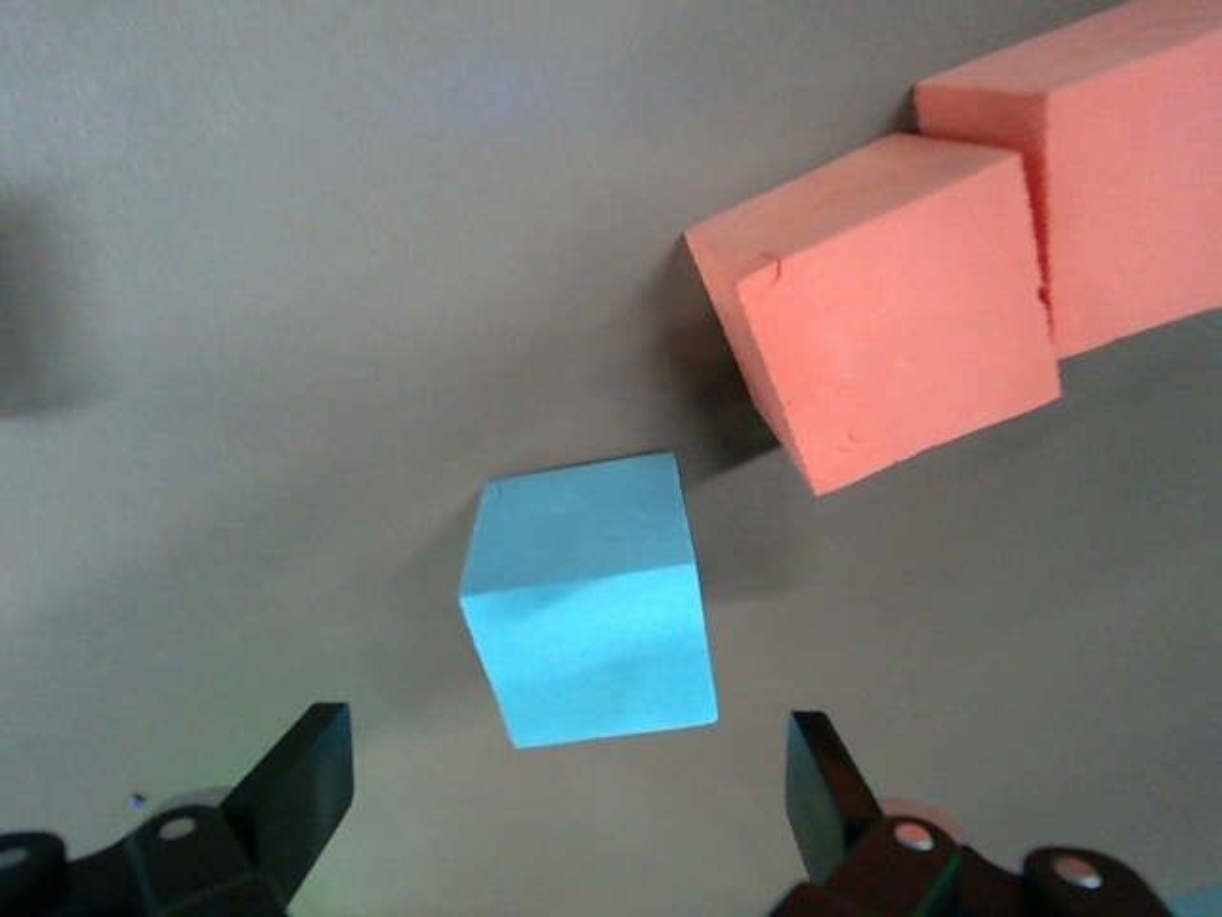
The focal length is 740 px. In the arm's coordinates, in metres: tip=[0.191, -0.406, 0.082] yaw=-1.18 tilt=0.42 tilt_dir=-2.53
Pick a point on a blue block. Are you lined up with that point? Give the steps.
Blue block: pixel (579, 600)
Where the gripper would land: (564, 642)
Gap right in the picture ≈ 0.005 m
Gap up in the picture ≈ 0.014 m
Picture right, in the arm's axes = (cos(yaw), sin(yaw)) = (cos(-1.18), sin(-1.18)) = (0.381, -0.925)
Picture up, in the arm's axes = (-sin(yaw), cos(yaw)) = (0.925, 0.381)
Move = gap right · picture right + gap up · picture up = 0.005 · (0.381, -0.925) + 0.014 · (0.925, 0.381) = (0.015, 0.001) m
Goal = tip + move = (0.191, -0.406) + (0.015, 0.001) = (0.206, -0.405) m
Length of the move = √(0.015² + 0.001²) = 0.015 m
Lined up (within 0.02 m)? 0.015 < 0.02, so yes
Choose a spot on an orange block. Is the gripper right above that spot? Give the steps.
Orange block: pixel (871, 285)
Where the gripper would land: (564, 642)
Gap right in the picture ≈ 0.069 m
Gap up in the picture ≈ 0.092 m
Picture right, in the arm's axes = (cos(yaw), sin(yaw)) = (cos(-1.18), sin(-1.18)) = (0.381, -0.925)
Picture up, in the arm's axes = (-sin(yaw), cos(yaw)) = (0.925, 0.381)
Move = gap right · picture right + gap up · picture up = 0.069 · (0.381, -0.925) + 0.092 · (0.925, 0.381) = (0.111, -0.029) m
Goal = tip + move = (0.191, -0.406) + (0.111, -0.029) = (0.302, -0.435) m
Length of the move = √(0.111² + (-0.029)²) = 0.115 m
Lined up (within 0.02 m)? 0.115 ≥ 0.02, so no
